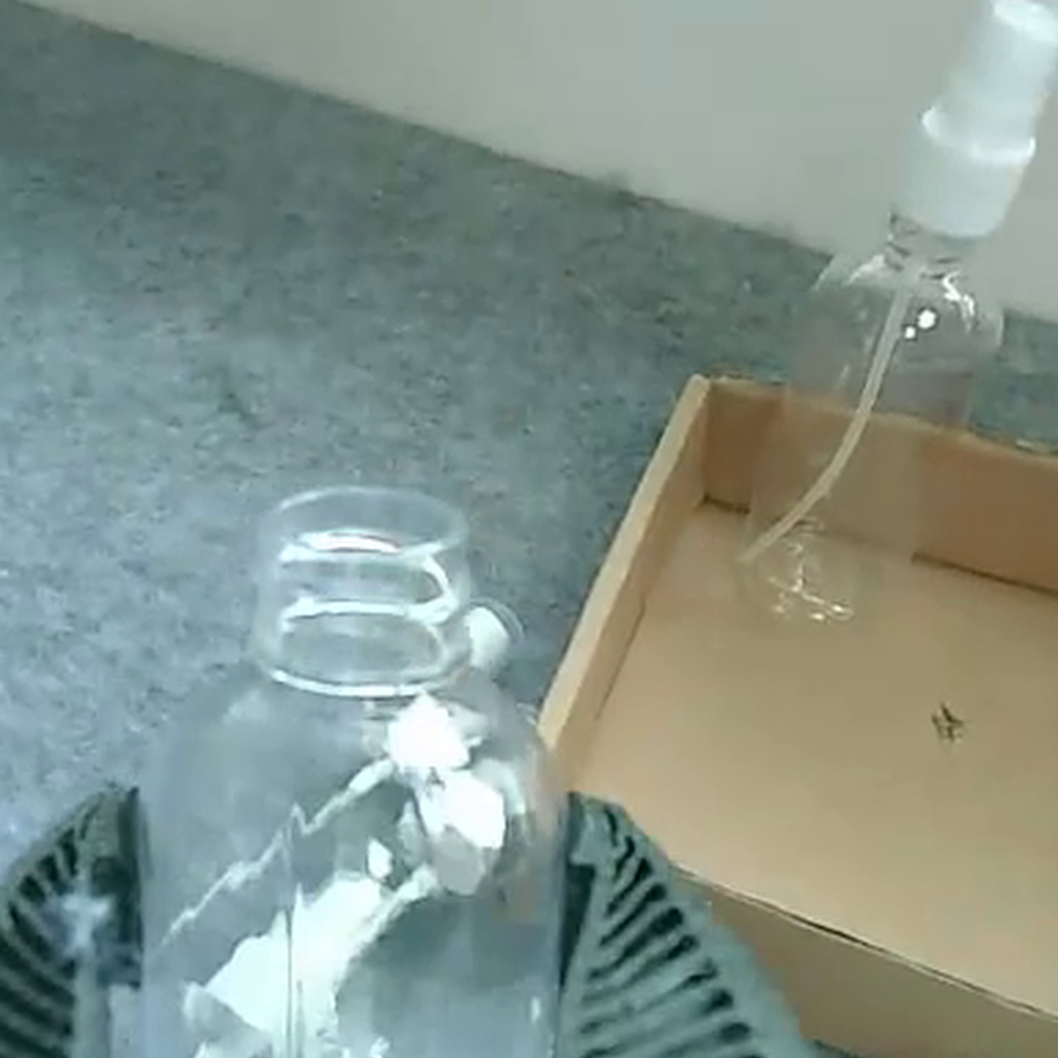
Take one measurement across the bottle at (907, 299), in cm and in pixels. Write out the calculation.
Real size: about 3.9 cm
Edge pixels: (828, 267), (998, 337)
Apparent size = sqrt((998 - 828)^2 + (337 - 267)^2) = 184 px
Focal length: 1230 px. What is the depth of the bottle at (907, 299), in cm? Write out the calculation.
Distance = focal length * real size / apparent size = 1230 * 3.9 / 184 = 26.1 cm
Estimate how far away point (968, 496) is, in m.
0.32
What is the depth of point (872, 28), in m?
0.40
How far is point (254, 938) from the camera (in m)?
0.11
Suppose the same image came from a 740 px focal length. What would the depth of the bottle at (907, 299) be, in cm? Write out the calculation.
Distance = focal length * real size / apparent size = 740 * 3.9 / 184 = 15.7 cm
